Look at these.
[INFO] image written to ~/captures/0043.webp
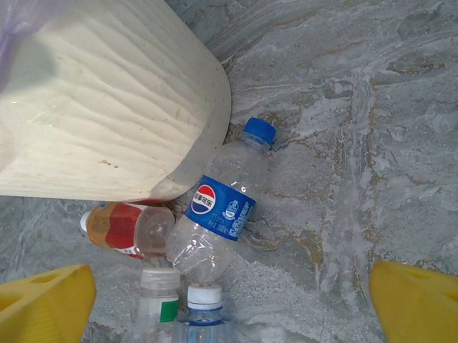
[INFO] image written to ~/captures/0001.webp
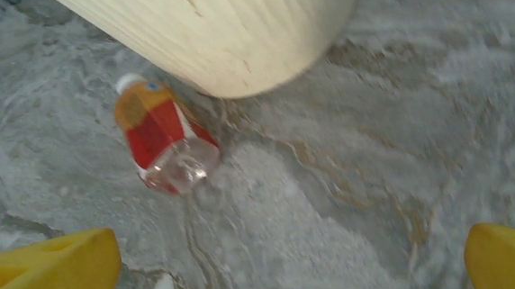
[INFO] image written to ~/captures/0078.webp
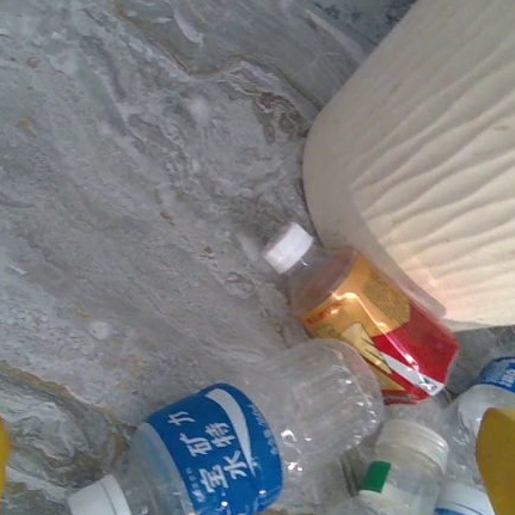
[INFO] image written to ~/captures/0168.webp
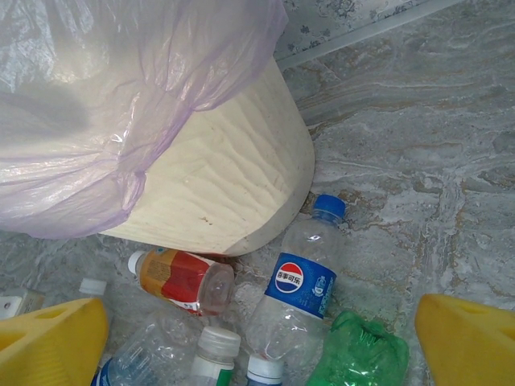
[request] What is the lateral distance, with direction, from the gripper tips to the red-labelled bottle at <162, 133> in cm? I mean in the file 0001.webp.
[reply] left: 9.7 cm
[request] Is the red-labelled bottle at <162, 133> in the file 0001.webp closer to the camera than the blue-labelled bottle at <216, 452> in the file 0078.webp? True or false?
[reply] false
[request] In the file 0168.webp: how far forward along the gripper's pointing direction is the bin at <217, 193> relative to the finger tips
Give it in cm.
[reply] 13.7 cm
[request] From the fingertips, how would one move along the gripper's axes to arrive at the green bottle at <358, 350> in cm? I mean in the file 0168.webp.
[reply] right: 7.3 cm, down: 13.3 cm, forward: 9.0 cm
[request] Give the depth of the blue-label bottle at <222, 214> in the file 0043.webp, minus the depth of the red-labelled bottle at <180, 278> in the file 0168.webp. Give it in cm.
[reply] -8.3 cm
